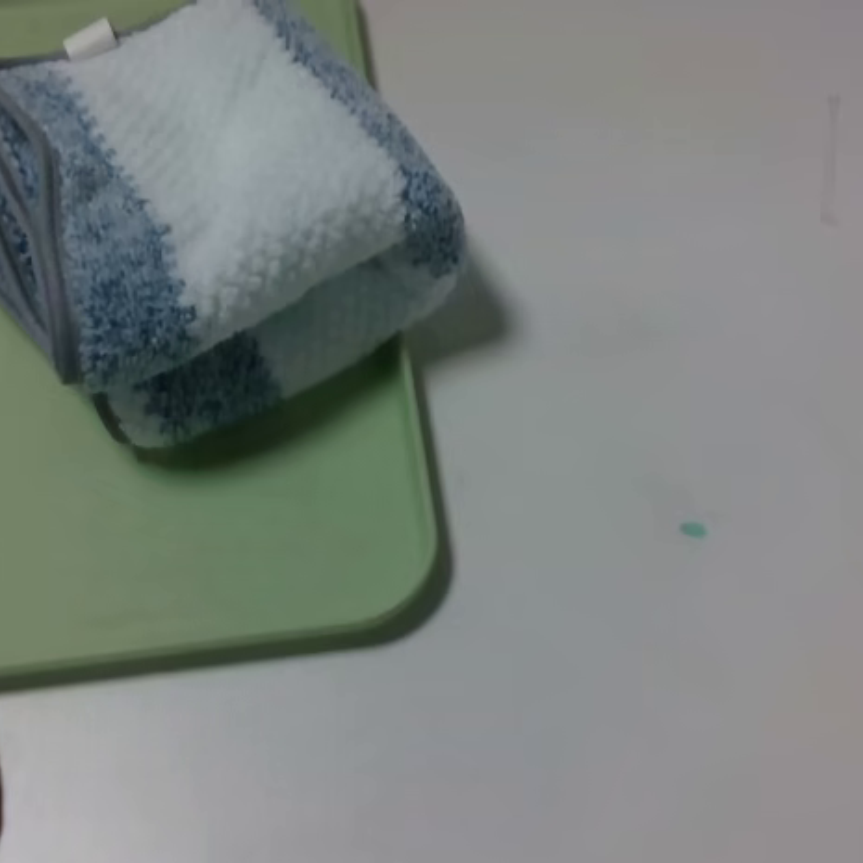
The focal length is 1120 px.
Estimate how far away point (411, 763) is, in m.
0.363
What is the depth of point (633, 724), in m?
0.370
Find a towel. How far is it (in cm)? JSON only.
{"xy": [195, 205], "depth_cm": 40.5}
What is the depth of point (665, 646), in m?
0.385
